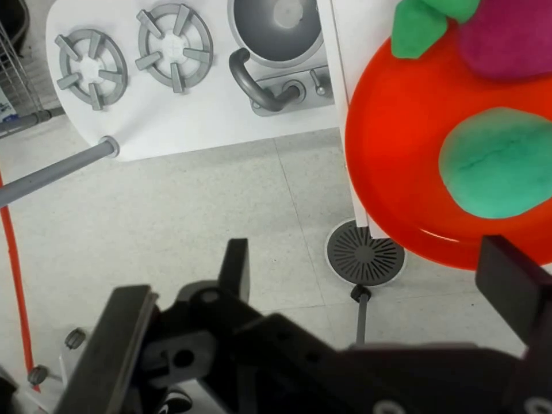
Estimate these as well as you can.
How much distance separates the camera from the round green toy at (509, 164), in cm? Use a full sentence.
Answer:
Along the camera's viewing axis, the round green toy at (509, 164) is 21.6 centimetres out.
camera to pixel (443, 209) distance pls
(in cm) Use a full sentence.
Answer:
Seen from the camera, pixel (443, 209) lies at a depth of 29.5 centimetres.
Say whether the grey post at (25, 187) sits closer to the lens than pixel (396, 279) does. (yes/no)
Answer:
yes
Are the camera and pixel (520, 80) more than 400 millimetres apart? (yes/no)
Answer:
no
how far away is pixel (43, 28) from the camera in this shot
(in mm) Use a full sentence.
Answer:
The range from the camera to pixel (43, 28) is 1292 millimetres.
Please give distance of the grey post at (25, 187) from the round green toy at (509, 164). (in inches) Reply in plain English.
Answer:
Straight-line distance, the grey post at (25, 187) to the round green toy at (509, 164): 25.3 inches.
